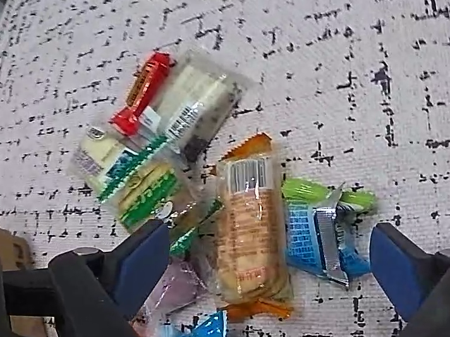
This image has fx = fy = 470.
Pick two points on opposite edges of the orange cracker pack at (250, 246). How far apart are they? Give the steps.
True size ≈ 9.6 cm
Edges: (243, 143), (255, 311)
Size in pixels = √((255 − 243)² + (311 − 143)²) = 168 px
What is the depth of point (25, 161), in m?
0.431
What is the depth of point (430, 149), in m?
0.239
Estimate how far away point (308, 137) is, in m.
0.277
